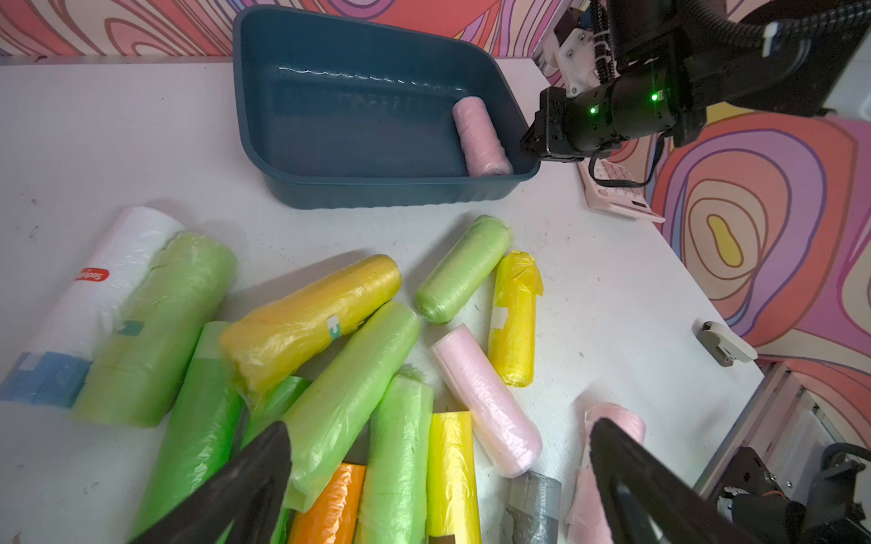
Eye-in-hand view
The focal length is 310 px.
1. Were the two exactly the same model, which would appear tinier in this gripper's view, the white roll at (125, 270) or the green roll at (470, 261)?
The green roll
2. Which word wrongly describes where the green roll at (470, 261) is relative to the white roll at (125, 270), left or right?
Left
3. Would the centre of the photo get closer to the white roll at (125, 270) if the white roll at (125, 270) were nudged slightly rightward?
Yes
